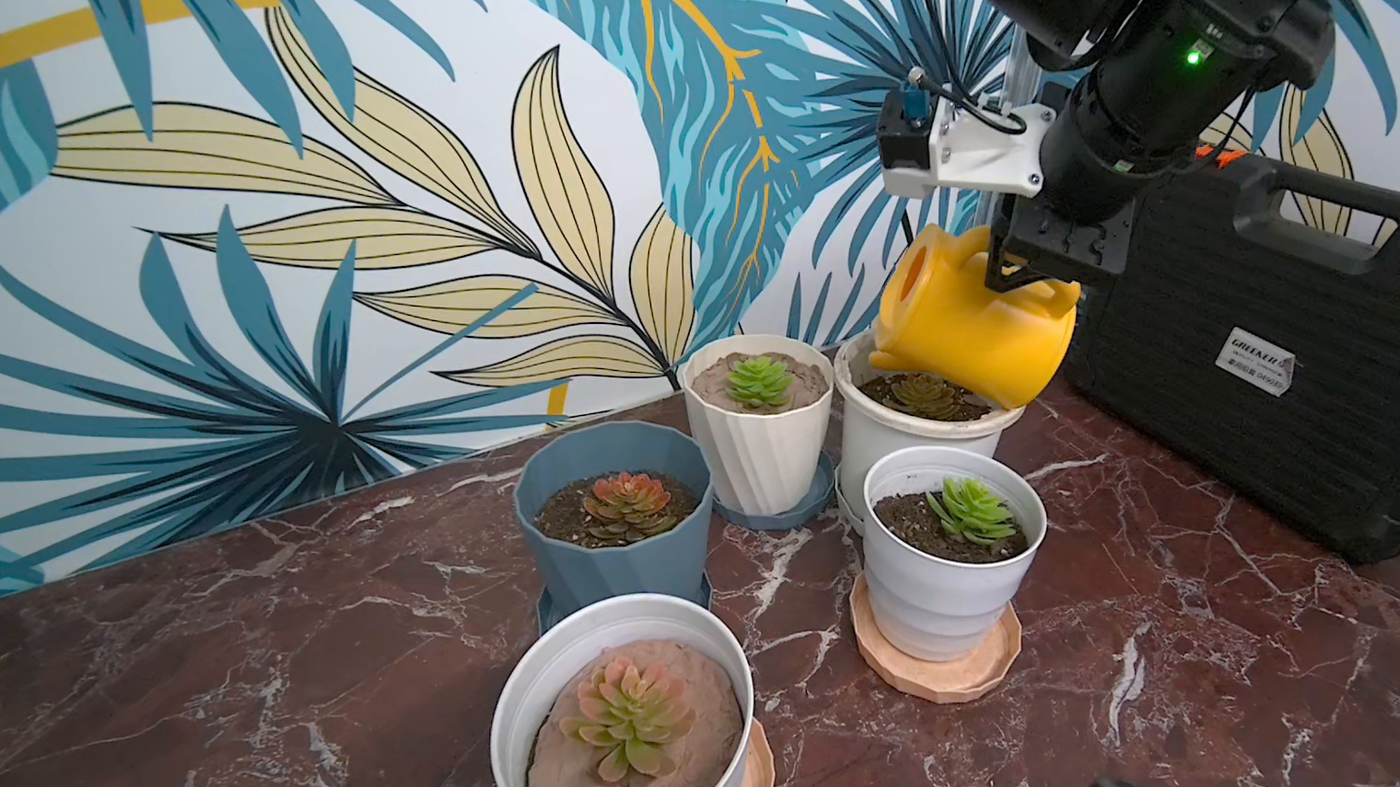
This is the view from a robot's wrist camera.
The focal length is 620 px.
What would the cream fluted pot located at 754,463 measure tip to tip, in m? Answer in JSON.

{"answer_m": 0.169}

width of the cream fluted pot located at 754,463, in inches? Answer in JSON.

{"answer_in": 4.7}

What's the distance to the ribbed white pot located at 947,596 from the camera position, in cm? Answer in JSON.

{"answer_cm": 41.6}

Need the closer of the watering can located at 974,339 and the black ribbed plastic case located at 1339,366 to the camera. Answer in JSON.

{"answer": "watering can"}

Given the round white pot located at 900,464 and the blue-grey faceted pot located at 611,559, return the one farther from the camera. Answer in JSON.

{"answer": "round white pot"}

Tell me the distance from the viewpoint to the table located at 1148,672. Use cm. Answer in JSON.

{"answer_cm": 49.1}

